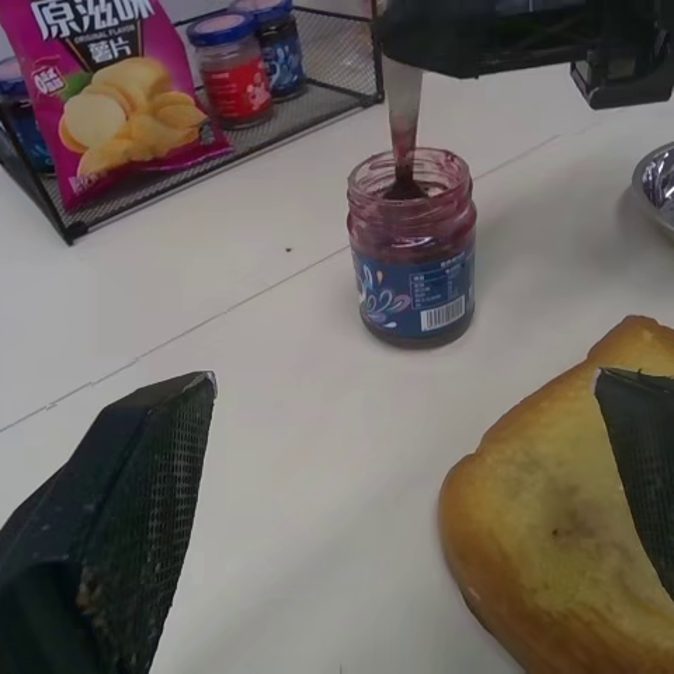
The jam narrower than 9 centimetres? Yes
If we moved the jam-smeared metal dish at x=670, y=156 instead of the camera, which way sideways would it need to go to be horizontally centred in the photo? left
Judging by the photo, is the jam-smeared metal dish at x=670, y=156 more to the left or more to the right than the jam? right
